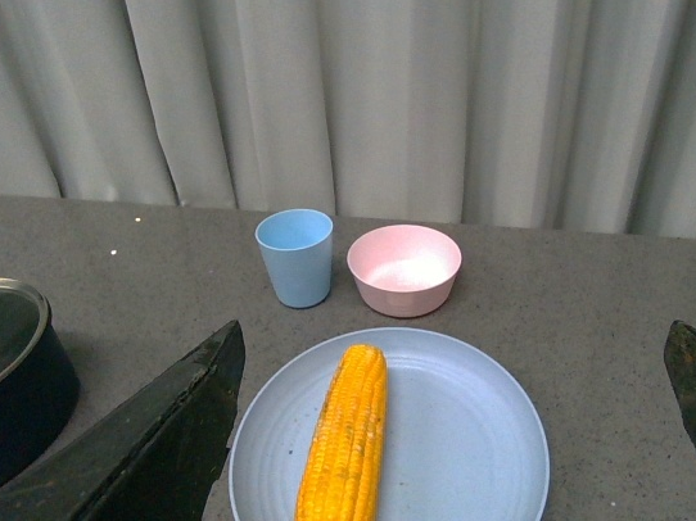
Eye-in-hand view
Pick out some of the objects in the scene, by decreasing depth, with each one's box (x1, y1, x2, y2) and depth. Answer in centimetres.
pink bowl: [347, 225, 461, 318], 58.2 cm
blue cup: [256, 209, 333, 308], 55.2 cm
light gray plate: [230, 327, 550, 521], 39.1 cm
yellow corn cob: [294, 344, 388, 521], 31.7 cm

